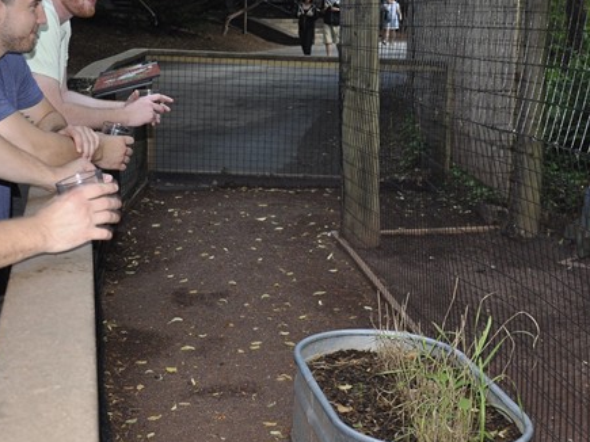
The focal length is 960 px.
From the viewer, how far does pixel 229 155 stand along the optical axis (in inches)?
366

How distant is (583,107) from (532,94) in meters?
1.14

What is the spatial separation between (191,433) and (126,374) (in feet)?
2.24

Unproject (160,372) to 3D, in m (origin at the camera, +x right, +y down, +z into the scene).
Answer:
(-0.63, 0.71, 4.58)

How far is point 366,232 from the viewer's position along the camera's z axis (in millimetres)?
6504

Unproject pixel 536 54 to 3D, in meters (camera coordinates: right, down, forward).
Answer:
(1.47, -1.01, 5.71)

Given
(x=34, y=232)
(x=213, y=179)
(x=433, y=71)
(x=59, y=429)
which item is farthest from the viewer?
(x=213, y=179)

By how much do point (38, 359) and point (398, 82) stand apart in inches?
206

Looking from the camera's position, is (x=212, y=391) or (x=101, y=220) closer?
(x=101, y=220)

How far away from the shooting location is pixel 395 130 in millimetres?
7610

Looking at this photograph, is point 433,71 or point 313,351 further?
point 433,71

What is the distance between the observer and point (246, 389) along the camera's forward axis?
4.39m

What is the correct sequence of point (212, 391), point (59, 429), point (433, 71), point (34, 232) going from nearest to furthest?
point (59, 429) < point (34, 232) < point (212, 391) < point (433, 71)

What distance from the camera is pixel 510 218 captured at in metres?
6.32

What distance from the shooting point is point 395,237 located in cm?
679

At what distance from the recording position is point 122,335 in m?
5.02

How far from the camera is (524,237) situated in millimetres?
6565

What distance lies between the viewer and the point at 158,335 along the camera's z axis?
5.03 m

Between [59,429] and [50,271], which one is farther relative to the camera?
[50,271]

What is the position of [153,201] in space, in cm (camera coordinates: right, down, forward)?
(-115, -16, 794)

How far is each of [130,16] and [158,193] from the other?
1410 centimetres

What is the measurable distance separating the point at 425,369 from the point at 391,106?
4.11 meters

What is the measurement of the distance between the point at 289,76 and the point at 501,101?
4.80 metres
